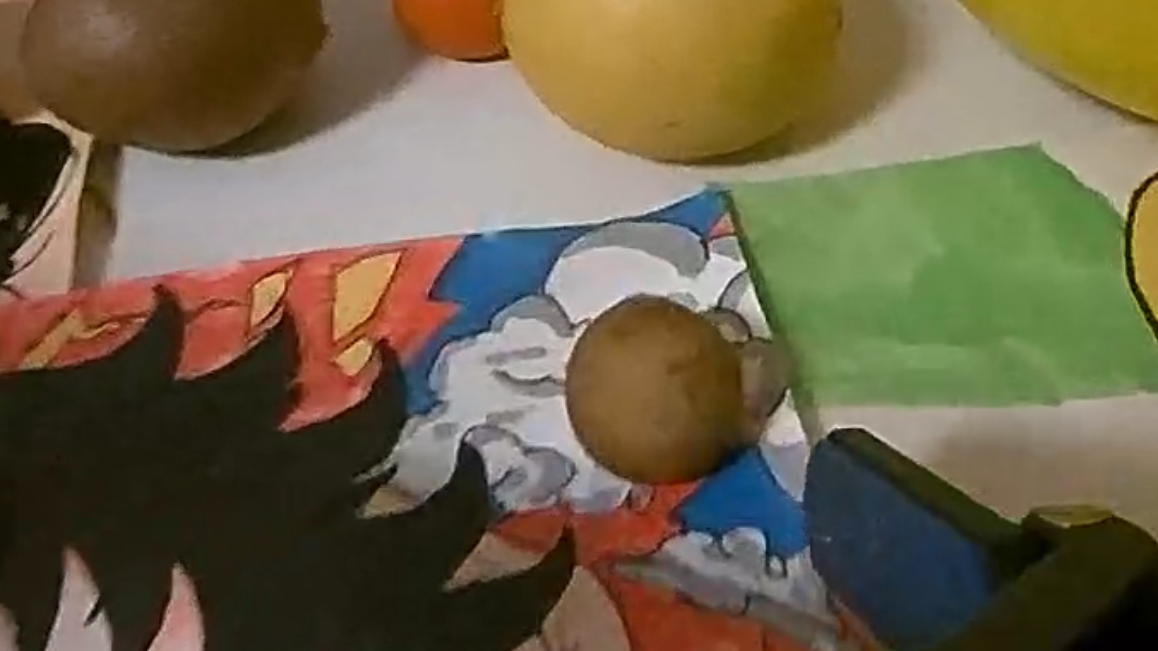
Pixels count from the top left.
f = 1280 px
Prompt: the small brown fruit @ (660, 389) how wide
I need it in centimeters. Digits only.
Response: 2.7

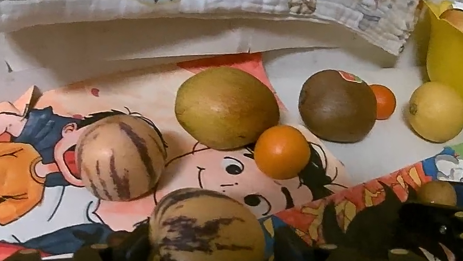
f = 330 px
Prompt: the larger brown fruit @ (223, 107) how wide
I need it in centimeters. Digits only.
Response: 5.8

